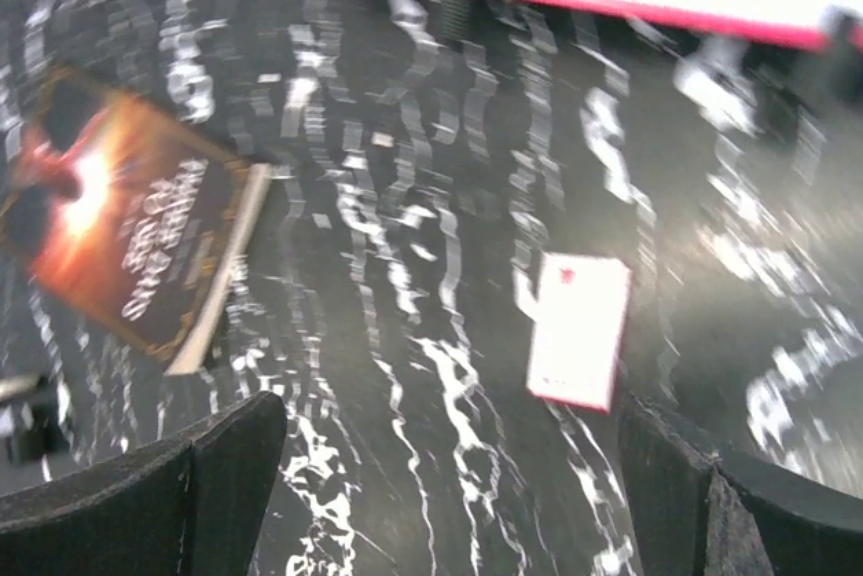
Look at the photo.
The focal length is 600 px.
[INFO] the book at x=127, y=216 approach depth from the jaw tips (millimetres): 235
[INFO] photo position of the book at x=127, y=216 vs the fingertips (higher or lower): higher
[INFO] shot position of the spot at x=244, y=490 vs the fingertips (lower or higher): lower
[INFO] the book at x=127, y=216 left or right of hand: left
